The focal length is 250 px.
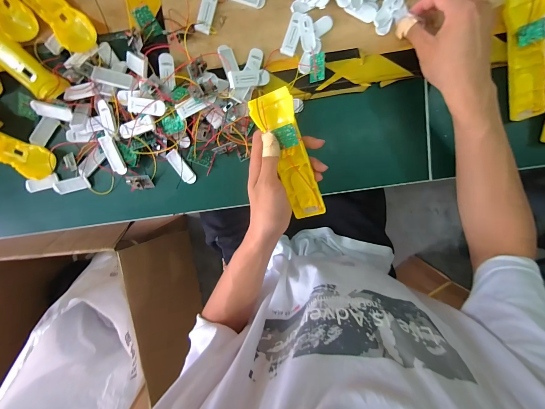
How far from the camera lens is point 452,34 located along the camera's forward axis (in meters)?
0.295

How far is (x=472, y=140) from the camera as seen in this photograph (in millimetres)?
322

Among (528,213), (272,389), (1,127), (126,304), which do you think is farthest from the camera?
(126,304)

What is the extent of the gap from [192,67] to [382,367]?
413 millimetres

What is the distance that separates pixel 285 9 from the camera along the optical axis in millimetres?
357

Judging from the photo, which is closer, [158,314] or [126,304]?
[126,304]

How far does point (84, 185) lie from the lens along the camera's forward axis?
1.326 feet

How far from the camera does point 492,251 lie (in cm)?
36.3

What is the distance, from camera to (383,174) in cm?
40.5

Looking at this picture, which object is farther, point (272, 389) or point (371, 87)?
point (371, 87)

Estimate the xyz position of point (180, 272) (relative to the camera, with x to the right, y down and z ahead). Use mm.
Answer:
(-309, 226, 842)

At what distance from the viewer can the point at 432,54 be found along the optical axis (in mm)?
318

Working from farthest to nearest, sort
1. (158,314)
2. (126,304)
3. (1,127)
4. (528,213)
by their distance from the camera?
(158,314)
(126,304)
(1,127)
(528,213)

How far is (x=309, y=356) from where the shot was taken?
0.246 meters

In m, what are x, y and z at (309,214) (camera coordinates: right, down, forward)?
(0.051, 0.014, 0.347)

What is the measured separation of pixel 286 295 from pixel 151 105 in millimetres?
329

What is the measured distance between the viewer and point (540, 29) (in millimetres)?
331

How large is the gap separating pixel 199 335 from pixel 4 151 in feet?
1.336

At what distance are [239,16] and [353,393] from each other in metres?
0.471

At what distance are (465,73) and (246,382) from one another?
426 millimetres

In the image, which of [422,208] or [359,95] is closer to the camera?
[359,95]

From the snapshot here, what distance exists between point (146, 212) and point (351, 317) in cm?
36.5

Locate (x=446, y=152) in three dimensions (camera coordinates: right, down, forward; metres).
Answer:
(0.266, -0.080, 0.385)
